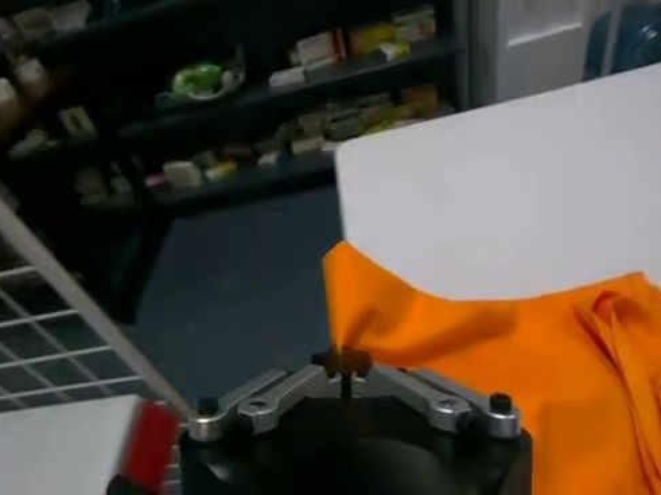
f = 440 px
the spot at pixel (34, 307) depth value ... 72 inches.
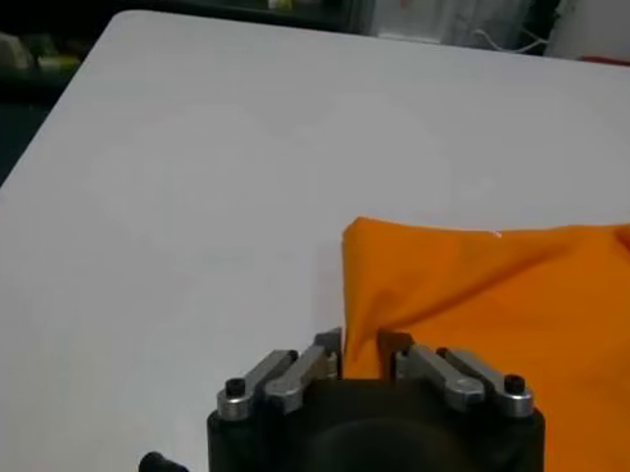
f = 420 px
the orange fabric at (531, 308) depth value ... 10 inches.
